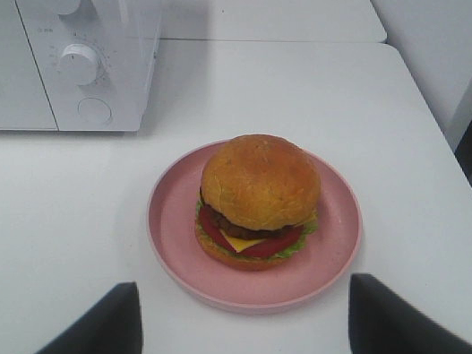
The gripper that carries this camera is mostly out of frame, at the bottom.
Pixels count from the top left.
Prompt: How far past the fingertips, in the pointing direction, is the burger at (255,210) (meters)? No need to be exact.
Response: Approximately 0.23 m.

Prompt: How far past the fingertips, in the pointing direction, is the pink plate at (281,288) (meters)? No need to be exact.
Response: Approximately 0.25 m.

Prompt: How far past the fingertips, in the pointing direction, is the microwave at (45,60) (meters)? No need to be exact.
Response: Approximately 0.38 m.

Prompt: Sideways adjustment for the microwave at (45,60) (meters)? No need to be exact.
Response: Left by 0.19 m.

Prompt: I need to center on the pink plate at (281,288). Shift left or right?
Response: Right.

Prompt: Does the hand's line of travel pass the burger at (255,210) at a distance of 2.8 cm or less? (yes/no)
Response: No.

